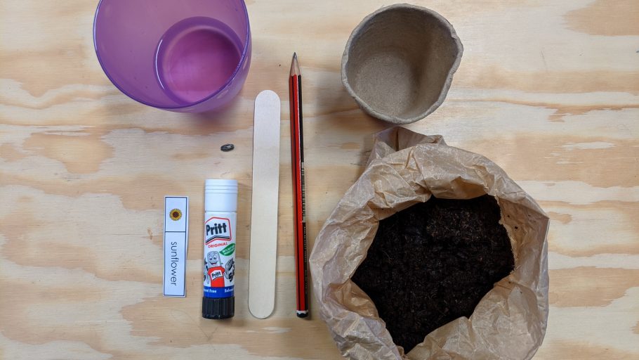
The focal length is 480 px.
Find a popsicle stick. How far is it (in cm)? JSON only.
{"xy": [263, 206], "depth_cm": 31.7}
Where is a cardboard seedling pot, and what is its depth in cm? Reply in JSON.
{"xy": [400, 62], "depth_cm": 32.4}
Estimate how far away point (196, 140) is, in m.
0.327
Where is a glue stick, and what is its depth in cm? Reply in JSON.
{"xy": [219, 248], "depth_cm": 30.7}
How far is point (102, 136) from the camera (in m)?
0.330
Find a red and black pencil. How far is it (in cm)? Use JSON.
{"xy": [299, 186], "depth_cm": 31.2}
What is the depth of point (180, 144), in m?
0.327
